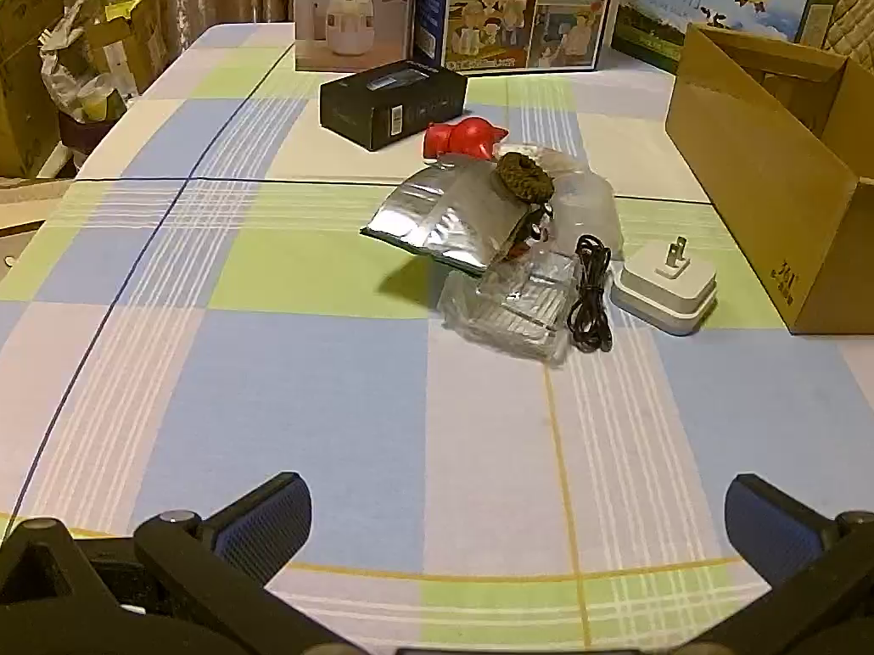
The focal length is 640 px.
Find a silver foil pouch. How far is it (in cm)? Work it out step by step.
Pixel: (444, 217)
Endpoints: (397, 186), (519, 232)
Apparent size = sqrt((519 - 397)^2 + (232 - 186)^2) = 130 px
True size: about 8.8 cm
Distance from the camera = focal length * true size / apparent size = 640 * 8.8 / 130 = 43.3 cm
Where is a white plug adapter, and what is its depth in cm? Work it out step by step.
Pixel: (666, 289)
Endpoints: (625, 259), (714, 306)
Apparent size = sqrt((714 - 625)^2 + (306 - 259)^2) = 101 px
True size: about 7.1 cm
Distance from the camera = focal length * true size / apparent size = 640 * 7.1 / 101 = 45.0 cm
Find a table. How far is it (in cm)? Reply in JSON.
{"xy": [333, 383], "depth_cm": 35.3}
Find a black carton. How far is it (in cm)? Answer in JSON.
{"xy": [393, 100], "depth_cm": 55.2}
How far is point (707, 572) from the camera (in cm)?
28.8
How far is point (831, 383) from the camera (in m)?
0.403
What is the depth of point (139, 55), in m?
1.024
